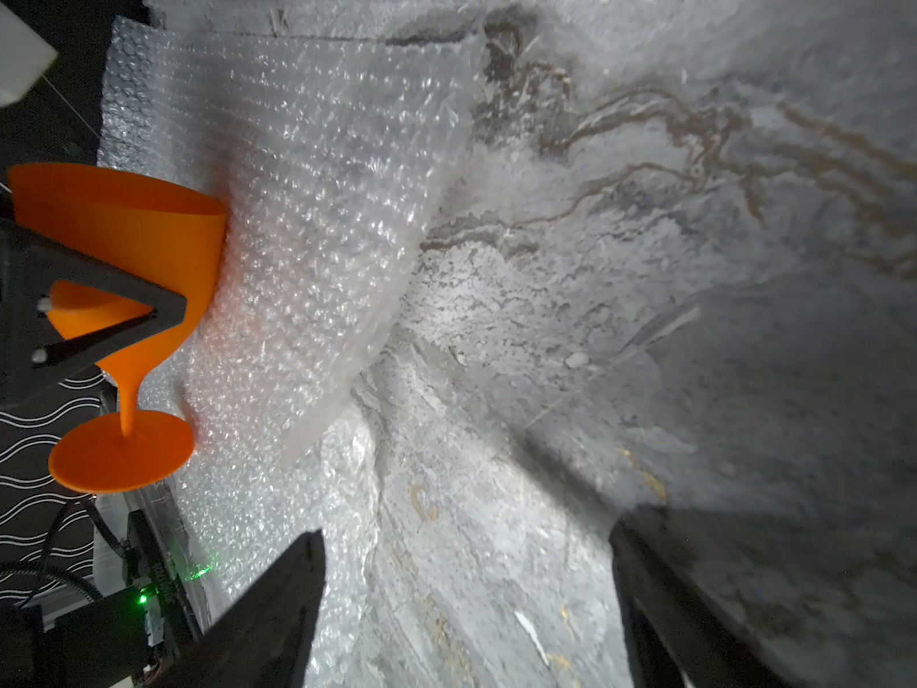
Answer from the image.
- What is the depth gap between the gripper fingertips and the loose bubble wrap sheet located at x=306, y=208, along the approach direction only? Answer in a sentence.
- For the fingertips to be even with the loose bubble wrap sheet located at x=306, y=208, the arm must advance 11.3 cm.
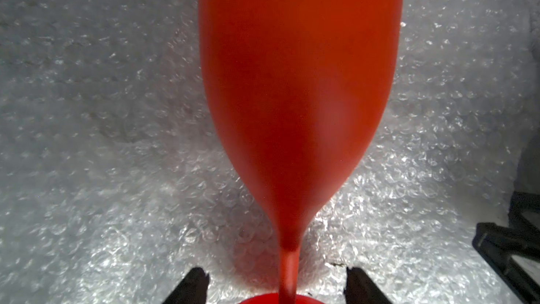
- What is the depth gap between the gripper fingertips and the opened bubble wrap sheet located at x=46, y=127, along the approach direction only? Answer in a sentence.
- For the fingertips to be even with the opened bubble wrap sheet located at x=46, y=127, the arm must advance 6.4 cm.
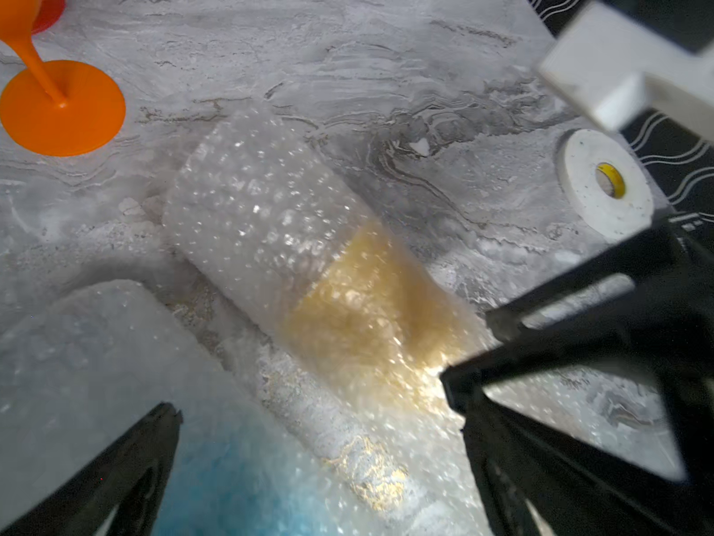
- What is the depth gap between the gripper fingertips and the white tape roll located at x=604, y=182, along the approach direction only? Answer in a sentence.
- For the fingertips to be even with the white tape roll located at x=604, y=182, the arm must advance 28.8 cm.
